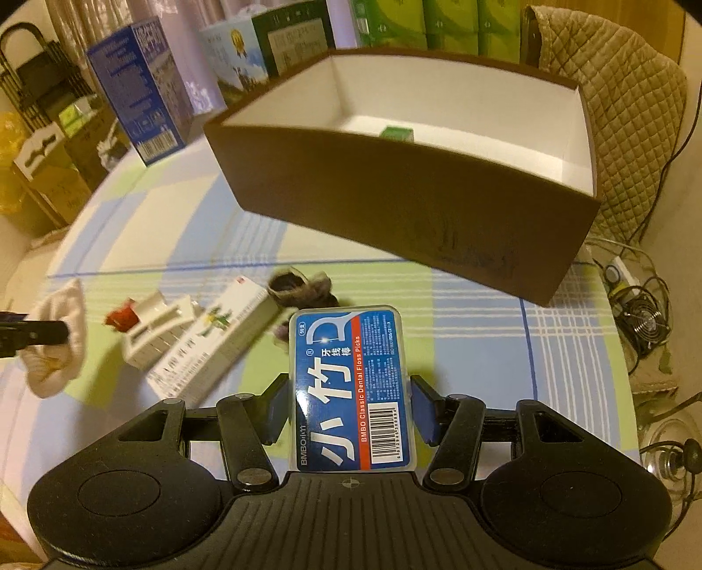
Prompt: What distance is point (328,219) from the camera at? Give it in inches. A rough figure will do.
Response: ~12 inches

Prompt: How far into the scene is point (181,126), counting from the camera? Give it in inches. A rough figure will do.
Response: ~21 inches

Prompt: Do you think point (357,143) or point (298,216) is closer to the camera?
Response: point (357,143)

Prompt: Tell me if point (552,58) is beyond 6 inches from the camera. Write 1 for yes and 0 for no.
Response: 1

